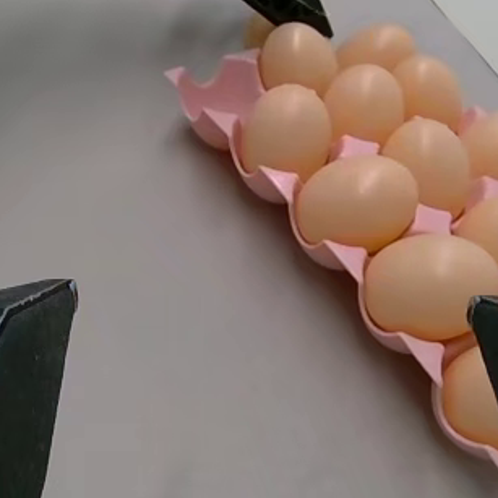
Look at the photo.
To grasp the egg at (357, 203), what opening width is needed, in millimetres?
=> 48 millimetres
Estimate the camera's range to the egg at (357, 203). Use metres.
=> 0.259 metres
